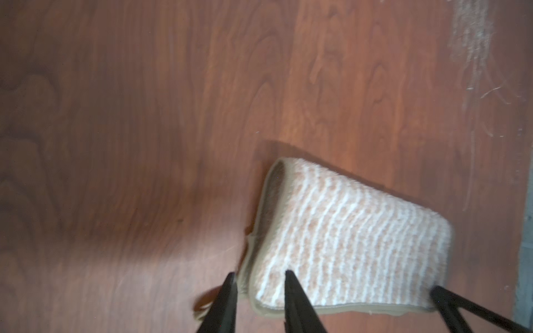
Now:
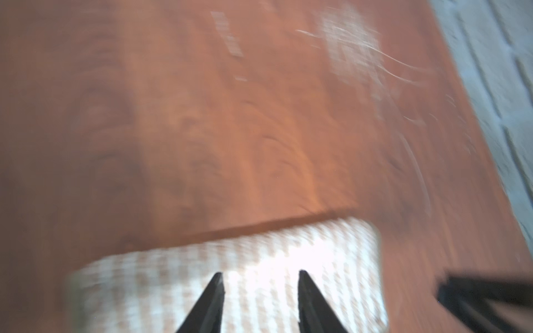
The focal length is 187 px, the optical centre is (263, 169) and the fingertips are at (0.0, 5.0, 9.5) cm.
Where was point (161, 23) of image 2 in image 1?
out of view
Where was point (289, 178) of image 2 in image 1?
[385, 111]
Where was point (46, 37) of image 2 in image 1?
out of view
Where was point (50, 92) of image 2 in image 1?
out of view
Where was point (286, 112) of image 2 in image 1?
[402, 54]
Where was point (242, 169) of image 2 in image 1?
[357, 79]
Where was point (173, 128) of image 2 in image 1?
[323, 8]
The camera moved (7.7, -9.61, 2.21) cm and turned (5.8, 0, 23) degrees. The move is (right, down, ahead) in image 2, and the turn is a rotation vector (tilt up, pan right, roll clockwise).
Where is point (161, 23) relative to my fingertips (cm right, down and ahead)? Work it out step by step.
Same point in image 1: out of view, so can't triangulate
Estimated depth ≈ 17.4 cm
Right of the camera ≈ -9.5 cm
Down from the camera ≈ -12.8 cm
From the fingertips = (right, down, depth) − fingertips = (-9.5, -12.8, 17.4) − (0.0, 5.0, 9.5) = (-9.5, -17.8, 7.9) cm
Between the fingers? no
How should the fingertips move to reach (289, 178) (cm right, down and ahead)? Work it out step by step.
Same point in image 1: (385, 111)
Lens distortion: small
Without the rotation = (385, 111) rotated by (-5.8, 0, -23) degrees = (353, 90)
Shift in y = 90 − 178 = -88 px
Pixels from centre = 90 − 169 = -79 px
Depth = (focal length × move down − pixels from centre × move ahead) / shift = (187 × (-9.61) − (-79) × 2.21) / (-88) = (-1797.07 − (-174.59)) / (-88) = -1622.48 / (-88) = 18.4 cm
Right of the camera = (x − centre x) × depth / focal length = (289 − 263) × 18.4 / 187 = 2.6 cm
Down from the camera = (y − centre y) × depth / focal length = (178 − 169) × 18.4 / 187 = 0.9 cm
From the fingertips = (right, down, depth) − fingertips = (2.6, 0.9, 18.4) − (0.0, 5.0, 9.5) = (2.6, -4.1, 8.9) cm
Between the fingers? no
